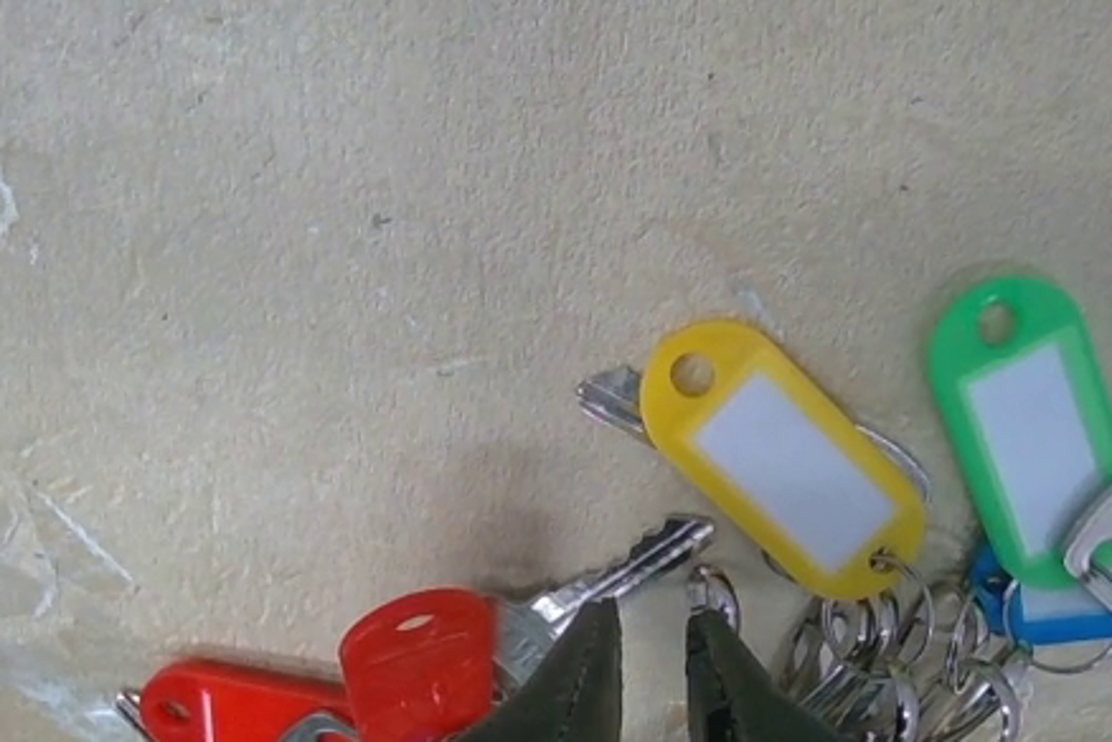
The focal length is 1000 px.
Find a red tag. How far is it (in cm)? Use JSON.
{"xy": [417, 661], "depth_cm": 14.2}
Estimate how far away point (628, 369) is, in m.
0.144
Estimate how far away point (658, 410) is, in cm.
14.2
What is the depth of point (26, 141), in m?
0.133
